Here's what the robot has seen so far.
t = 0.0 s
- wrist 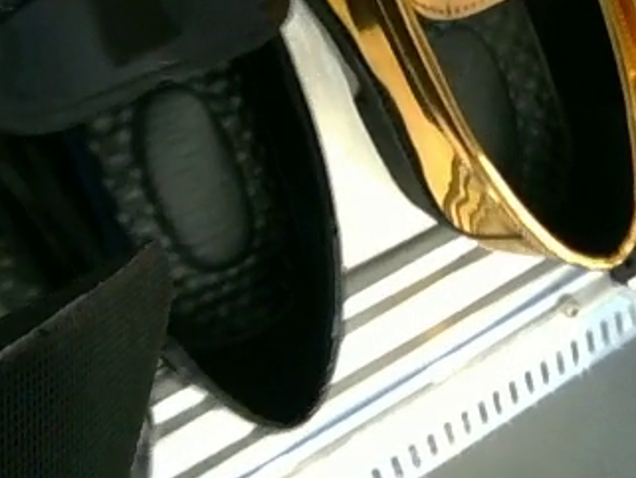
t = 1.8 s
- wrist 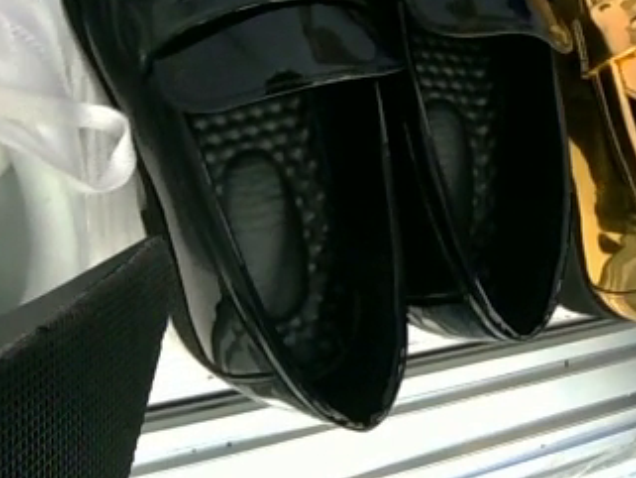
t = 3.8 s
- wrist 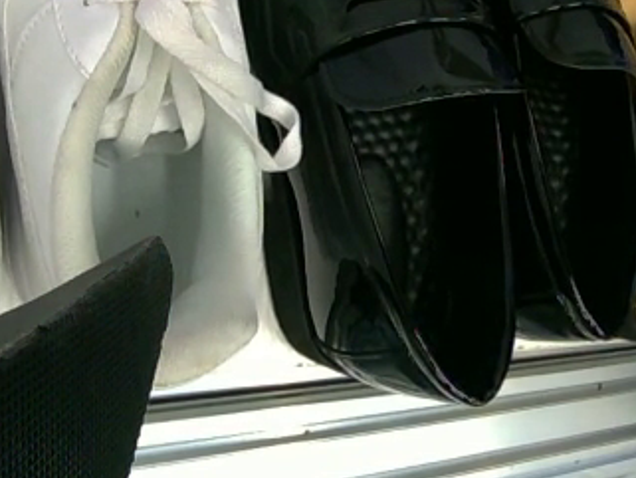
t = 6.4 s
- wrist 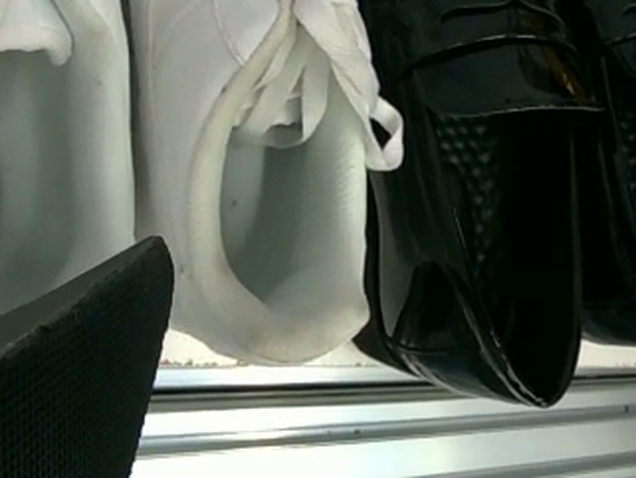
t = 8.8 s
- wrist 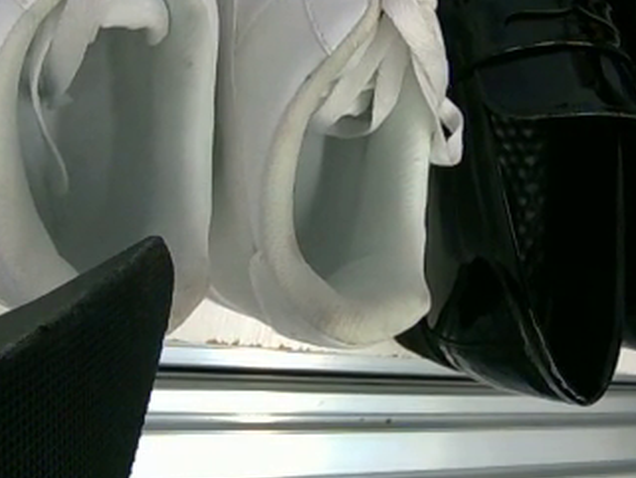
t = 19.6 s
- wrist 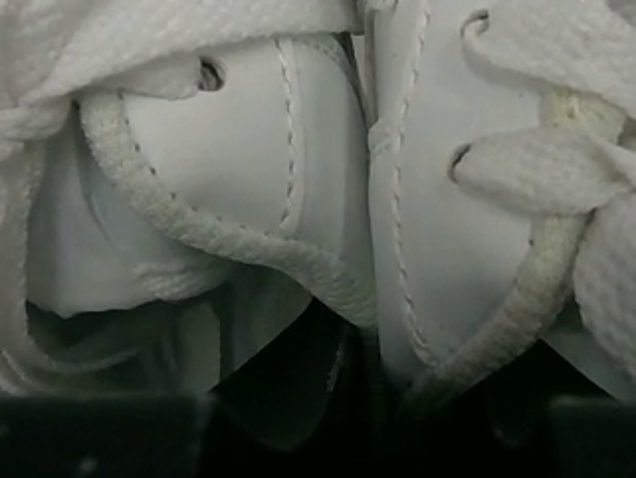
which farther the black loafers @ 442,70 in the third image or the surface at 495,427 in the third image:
the surface at 495,427 in the third image
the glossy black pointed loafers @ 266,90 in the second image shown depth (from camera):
250 mm
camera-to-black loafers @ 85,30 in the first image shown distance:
184 mm
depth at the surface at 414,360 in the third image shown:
286 mm
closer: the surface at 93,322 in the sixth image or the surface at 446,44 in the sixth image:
the surface at 446,44 in the sixth image
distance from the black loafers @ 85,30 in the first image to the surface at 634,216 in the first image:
189 mm
